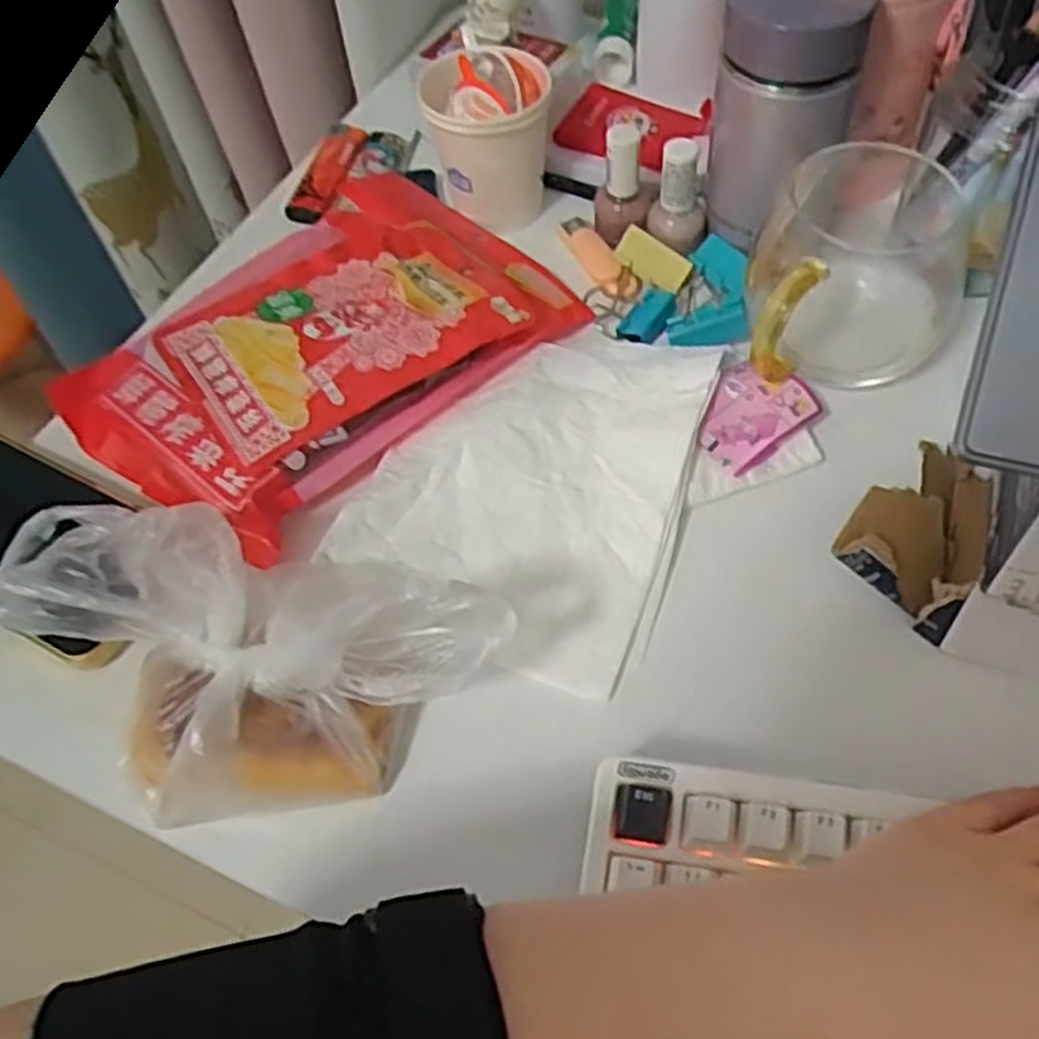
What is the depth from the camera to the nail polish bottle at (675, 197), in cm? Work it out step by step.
Edge pixels: (695, 140), (670, 249)
True size parallel to the image plane: about 5.9 cm
Size in pixels = sqrt((695 - 670)^2 + (249 - 140)^2) = 112 px
Focal length: about 910 px
Distance = focal length * true size / size in pixels = 910 * 5.9 / 112 = 47.9 cm
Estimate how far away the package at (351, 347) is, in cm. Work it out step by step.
Edge pixels: (145, 497), (491, 232)
True size parallel to the image plane: about 22.2 cm
Size in pixels = sqrt((491 - 145)^2 + (497 - 232)^2) = 436 px
Distance = focal length * true size / size in pixels = 910 * 22.2 / 436 = 46.3 cm
